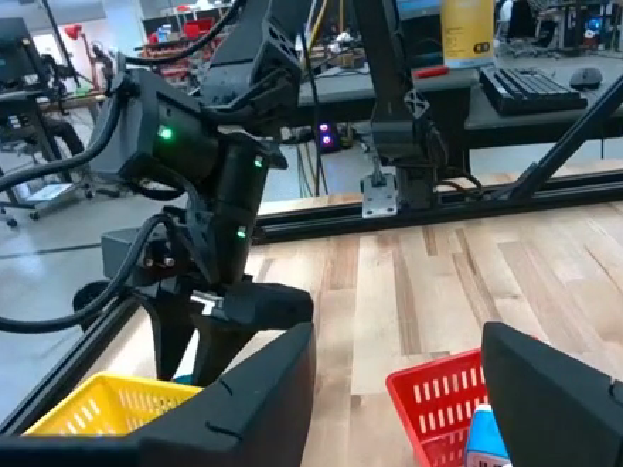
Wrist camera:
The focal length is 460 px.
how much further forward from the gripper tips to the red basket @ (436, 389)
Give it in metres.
0.164 m or so.
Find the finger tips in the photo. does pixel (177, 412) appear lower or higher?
In the photo, pixel (177, 412) appears lower than the finger tips.
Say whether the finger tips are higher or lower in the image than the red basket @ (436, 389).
The finger tips are higher in the image.
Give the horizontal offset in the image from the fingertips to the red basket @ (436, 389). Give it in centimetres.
4.0 cm to the right to line up with the red basket @ (436, 389).
